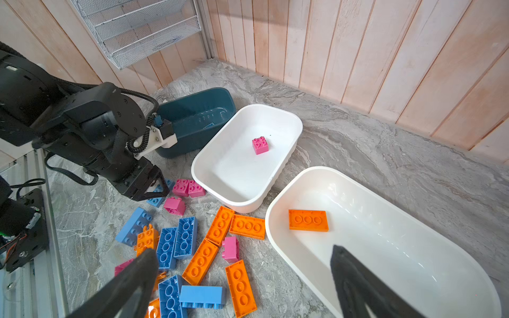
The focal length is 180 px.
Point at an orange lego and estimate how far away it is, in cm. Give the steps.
Pixel: (242, 298)
Edges: (230, 291), (250, 286)
Span in the image = √((250 - 230)² + (291 - 286)²) = 21 px
Physical span ≈ 3.1 cm
Distance = focal length · physical span / span in the image = 180 · 3.1 / 21 = 26.6 cm
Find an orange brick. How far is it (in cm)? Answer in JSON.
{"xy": [195, 272], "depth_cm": 29.9}
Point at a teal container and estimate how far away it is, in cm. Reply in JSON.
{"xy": [198, 114], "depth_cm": 56.3}
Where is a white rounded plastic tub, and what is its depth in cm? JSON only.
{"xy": [430, 272], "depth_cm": 25.0}
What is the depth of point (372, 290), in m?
0.067
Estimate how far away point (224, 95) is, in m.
0.523
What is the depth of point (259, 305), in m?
0.266
